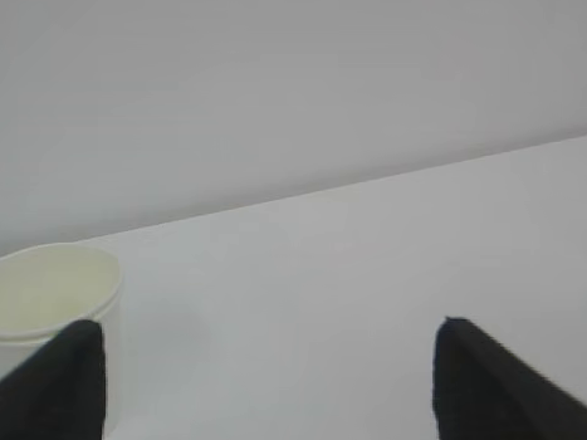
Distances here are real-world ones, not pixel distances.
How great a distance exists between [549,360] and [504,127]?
32.5 centimetres

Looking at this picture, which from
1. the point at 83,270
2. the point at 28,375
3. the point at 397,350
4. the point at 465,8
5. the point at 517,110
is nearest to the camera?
the point at 28,375

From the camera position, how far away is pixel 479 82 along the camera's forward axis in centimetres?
60.0

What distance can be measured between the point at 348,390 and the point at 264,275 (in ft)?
0.39

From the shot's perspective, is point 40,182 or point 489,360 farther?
point 40,182

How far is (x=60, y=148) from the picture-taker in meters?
0.46

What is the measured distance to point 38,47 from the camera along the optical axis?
1.355ft

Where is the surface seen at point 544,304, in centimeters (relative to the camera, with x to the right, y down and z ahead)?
(16.7, 5.6, 42.8)

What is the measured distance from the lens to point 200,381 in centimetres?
35.5

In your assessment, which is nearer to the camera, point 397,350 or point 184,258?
point 397,350

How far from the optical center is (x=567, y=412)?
0.09m

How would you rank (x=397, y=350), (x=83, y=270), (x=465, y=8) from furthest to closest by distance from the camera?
(x=465, y=8), (x=397, y=350), (x=83, y=270)

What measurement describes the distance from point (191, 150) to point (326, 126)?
4.92 inches

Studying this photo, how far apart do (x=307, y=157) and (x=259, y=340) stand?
22.2cm

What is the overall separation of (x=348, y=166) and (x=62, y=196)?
26.1 centimetres

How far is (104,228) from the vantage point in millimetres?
512

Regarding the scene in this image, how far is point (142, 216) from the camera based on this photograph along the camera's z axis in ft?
1.71

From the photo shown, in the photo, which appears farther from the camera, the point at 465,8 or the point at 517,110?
the point at 517,110

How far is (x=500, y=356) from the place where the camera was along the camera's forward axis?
102mm

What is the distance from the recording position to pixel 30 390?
9.0 centimetres

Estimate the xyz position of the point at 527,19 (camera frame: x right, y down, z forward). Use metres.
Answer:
(0.215, -0.185, 0.583)

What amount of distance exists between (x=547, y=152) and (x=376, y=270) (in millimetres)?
295

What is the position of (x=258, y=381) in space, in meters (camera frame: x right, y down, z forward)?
(-0.020, 0.092, 0.357)
